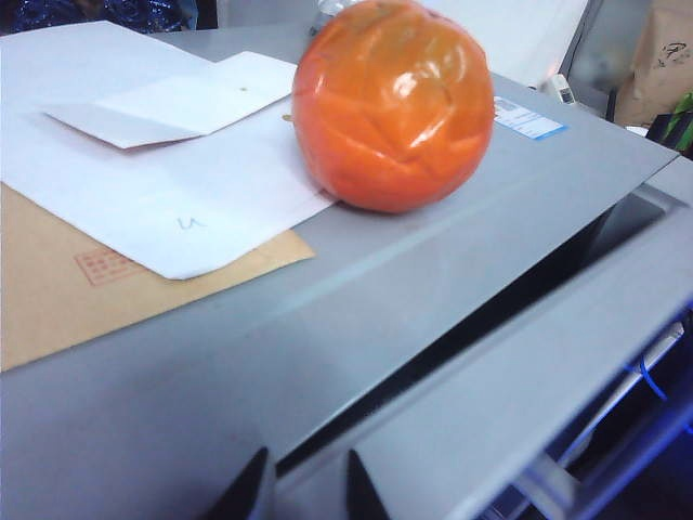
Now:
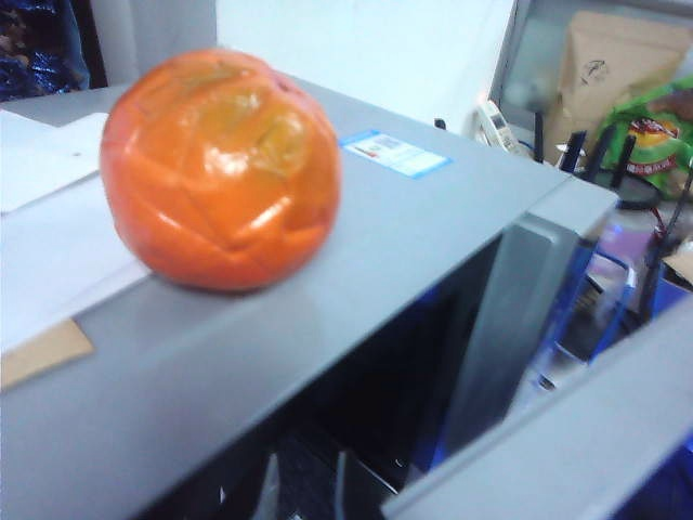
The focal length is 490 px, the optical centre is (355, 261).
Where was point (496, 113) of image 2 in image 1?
[565, 87]
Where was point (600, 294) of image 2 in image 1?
hidden
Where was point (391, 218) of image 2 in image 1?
[524, 175]
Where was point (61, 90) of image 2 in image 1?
[173, 26]
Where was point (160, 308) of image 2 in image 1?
[355, 229]
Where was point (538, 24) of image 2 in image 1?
[615, 1]
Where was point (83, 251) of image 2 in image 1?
[279, 175]
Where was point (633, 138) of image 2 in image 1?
out of view
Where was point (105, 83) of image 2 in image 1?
[216, 23]
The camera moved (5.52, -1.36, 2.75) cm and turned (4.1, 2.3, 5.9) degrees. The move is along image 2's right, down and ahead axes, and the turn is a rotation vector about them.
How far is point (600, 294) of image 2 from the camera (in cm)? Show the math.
Same point in image 1: hidden, so can't triangulate
Depth by eye ≈ 59.6 cm
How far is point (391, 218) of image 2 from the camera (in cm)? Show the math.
Same point in image 1: (524, 175)
Lens distortion: small
Corrected for the turn = (524, 175) rotated by (-4.1, -2.3, -5.9) degrees = (493, 196)
Shift in x = 493 - 391 = 102 px
Pixels from centre = 493 - 355 = 138 px
Depth = (focal length * move right - pixels from centre * move ahead) / shift = (490 * 5.52 - 138 * 2.75) / 102 = (2704.8 - 379.5) / 102 = 2325.3 / 102 = 22.8 cm
